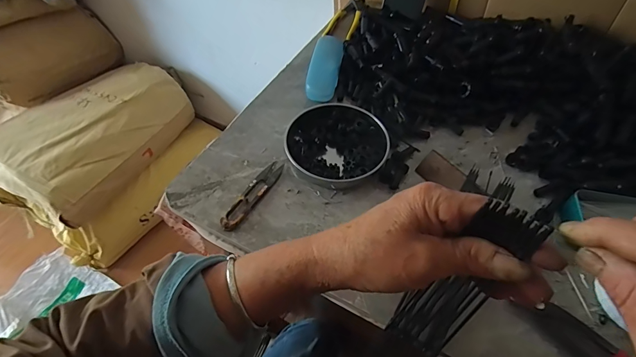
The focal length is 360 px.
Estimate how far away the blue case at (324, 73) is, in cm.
60.9
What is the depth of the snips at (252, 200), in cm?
45.9
